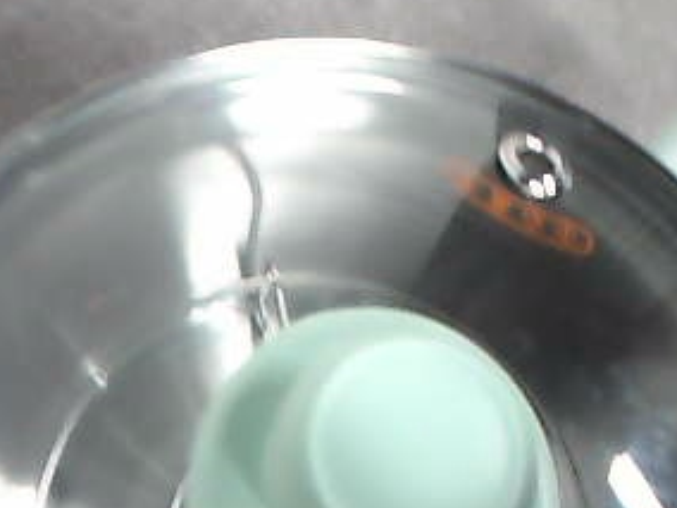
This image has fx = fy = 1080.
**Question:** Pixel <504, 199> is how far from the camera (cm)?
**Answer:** 20.3 cm

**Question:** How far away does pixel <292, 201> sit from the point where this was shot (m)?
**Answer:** 0.205 m

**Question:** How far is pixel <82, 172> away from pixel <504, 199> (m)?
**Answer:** 0.078 m

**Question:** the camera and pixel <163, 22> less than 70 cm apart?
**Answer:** yes

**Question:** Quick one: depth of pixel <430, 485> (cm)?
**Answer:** 12.6 cm

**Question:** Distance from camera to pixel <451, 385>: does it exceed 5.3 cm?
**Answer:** yes

